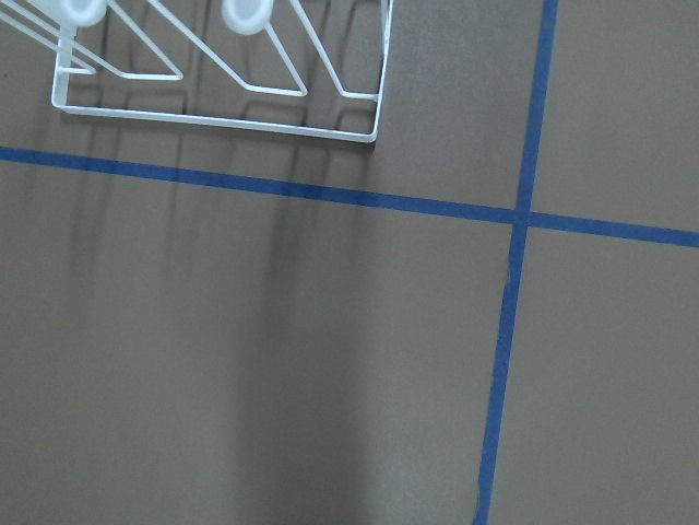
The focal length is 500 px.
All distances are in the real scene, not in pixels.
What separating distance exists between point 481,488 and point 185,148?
0.307 m

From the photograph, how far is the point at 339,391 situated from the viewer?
0.343m

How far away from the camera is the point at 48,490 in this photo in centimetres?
35.8

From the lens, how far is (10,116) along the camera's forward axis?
36.6 centimetres

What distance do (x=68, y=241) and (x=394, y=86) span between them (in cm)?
25.5

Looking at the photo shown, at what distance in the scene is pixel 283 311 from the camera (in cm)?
34.8

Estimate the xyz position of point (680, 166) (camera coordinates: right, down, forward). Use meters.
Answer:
(0.216, -0.061, 0.329)

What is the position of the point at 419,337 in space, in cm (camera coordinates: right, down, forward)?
(4.7, 5.1, 34.0)

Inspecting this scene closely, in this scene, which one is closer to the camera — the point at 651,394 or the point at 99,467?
the point at 651,394

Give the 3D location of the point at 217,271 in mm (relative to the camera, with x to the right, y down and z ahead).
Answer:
(-93, 8, 352)

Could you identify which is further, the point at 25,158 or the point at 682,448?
the point at 25,158

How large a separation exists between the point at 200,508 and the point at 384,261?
213 millimetres

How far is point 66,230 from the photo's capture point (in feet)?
1.185

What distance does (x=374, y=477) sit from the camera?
34.0cm

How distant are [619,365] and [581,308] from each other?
44 mm

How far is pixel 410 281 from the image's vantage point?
13.43 inches

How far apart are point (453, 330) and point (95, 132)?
28.8cm

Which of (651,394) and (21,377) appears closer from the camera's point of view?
(651,394)

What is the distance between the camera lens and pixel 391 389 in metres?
0.341

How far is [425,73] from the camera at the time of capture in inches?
13.53

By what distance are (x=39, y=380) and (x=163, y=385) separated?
92mm
